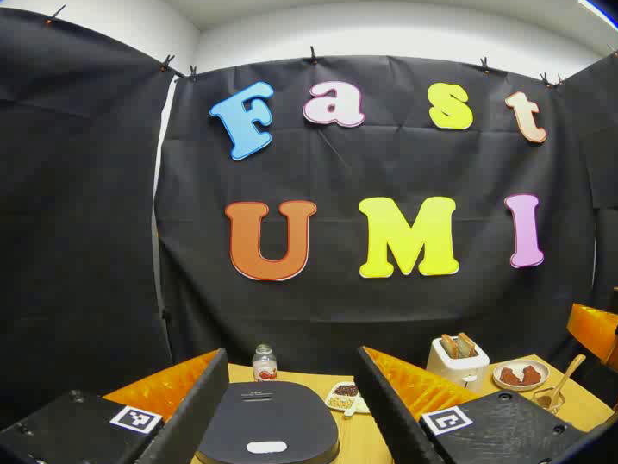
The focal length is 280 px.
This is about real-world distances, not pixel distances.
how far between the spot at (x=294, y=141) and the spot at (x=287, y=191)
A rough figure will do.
21 centimetres.

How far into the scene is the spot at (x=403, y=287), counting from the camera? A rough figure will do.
81 centimetres.

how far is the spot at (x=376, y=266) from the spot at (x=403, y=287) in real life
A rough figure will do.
12 centimetres.

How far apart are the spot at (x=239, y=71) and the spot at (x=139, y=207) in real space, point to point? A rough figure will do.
75 centimetres.

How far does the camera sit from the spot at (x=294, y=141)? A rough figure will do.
93 centimetres.

